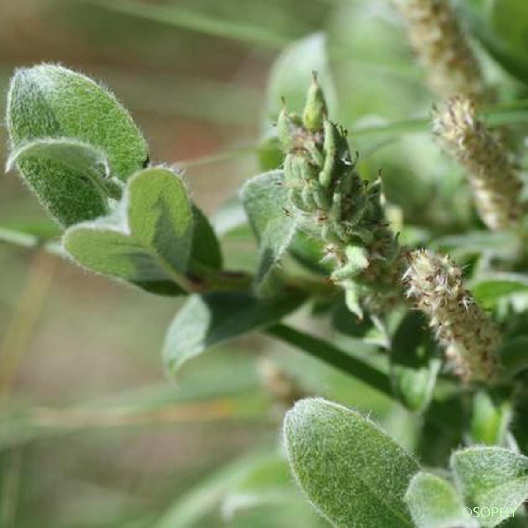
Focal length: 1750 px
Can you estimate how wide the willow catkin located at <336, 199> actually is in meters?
0.008 m
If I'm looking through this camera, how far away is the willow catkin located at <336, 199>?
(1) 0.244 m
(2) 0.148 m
2
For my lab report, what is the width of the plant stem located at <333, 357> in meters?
0.002 m
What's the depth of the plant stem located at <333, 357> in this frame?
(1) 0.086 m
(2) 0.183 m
2
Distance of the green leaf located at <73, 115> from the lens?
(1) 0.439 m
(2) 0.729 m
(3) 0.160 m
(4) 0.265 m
3
